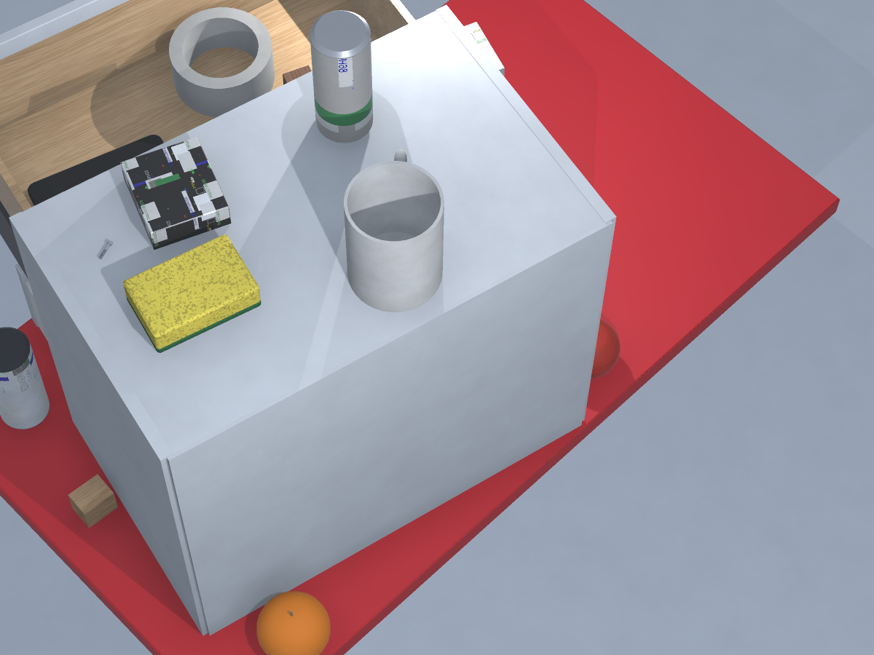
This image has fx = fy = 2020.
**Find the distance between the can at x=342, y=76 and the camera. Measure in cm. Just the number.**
177

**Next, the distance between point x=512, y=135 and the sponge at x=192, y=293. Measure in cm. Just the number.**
34

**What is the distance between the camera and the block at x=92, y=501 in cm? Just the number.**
207

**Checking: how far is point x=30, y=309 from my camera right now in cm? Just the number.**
218

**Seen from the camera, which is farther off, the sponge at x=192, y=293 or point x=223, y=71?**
point x=223, y=71

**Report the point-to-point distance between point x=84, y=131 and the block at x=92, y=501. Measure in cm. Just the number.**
38

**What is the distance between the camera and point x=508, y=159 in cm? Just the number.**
185

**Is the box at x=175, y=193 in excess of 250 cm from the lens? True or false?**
False.

